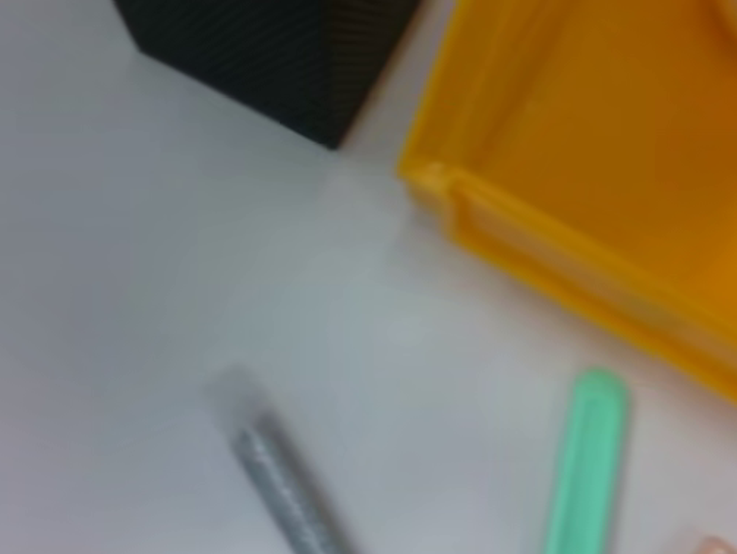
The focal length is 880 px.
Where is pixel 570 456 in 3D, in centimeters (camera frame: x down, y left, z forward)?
(5.1, -5.8, 25.5)

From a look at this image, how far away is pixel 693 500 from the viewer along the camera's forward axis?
25.4 cm

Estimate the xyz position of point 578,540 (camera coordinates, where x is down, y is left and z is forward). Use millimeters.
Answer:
(73, -59, 250)

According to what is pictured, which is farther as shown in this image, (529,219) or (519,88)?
(519,88)

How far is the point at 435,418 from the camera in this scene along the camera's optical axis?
0.852 ft

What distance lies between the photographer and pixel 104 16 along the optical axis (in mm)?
290

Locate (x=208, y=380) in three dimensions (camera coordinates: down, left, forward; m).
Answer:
(0.030, 0.047, 0.262)

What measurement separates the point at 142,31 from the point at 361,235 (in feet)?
0.29

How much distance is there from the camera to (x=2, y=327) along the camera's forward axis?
267mm

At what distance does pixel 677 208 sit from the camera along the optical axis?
272mm

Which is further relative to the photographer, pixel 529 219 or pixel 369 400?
pixel 369 400

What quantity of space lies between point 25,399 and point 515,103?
171 mm

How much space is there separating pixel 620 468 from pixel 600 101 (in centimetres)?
11.3

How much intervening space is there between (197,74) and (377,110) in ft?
0.19

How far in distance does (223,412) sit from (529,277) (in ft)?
0.32

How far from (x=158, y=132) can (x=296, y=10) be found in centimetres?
9.3

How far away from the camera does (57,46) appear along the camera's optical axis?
0.944 feet

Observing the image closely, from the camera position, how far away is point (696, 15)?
0.29 meters

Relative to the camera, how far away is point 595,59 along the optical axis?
0.28 m

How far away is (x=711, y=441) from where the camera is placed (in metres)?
0.26
